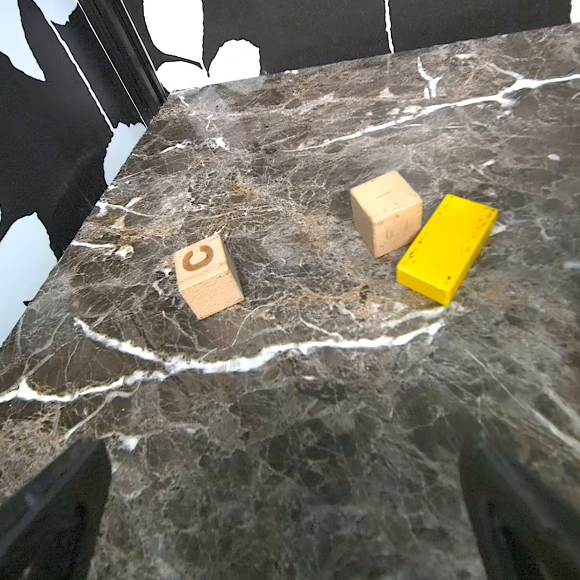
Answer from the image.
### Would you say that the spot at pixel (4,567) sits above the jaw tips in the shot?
No.

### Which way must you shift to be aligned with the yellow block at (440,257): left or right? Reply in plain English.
In this image, the yellow block at (440,257) sits on the gripper's right.

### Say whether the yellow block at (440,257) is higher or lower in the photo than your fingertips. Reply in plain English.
The yellow block at (440,257) is higher in the photo.

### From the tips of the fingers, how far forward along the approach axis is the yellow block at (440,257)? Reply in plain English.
The yellow block at (440,257) lies ahead of the gripper tips, along the gripper axis, by 101 millimeters.

